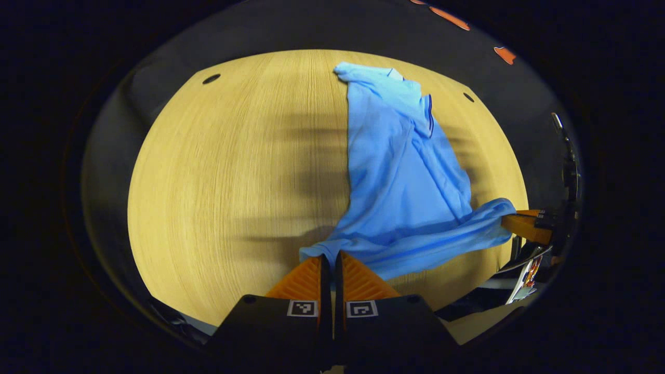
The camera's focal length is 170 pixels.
**Let me know the depth of the spot at pixel (369, 252). In inches, please.**
5.6 inches or so.

**distance from camera to the spot at pixel (263, 192) in inches?**
Approximately 6.9 inches.

**Depth of the spot at pixel (446, 169) from the viewer in inches?**
About 7.5 inches from the camera.

**What depth does the camera see the spot at pixel (199, 247) at in inches?**
About 5.8 inches from the camera.

**How far away from the viewer does the spot at pixel (375, 265) sit in inches?**
5.5 inches.

**The spot at pixel (359, 291) is how far from the camera in inches?**
Around 3.0 inches.

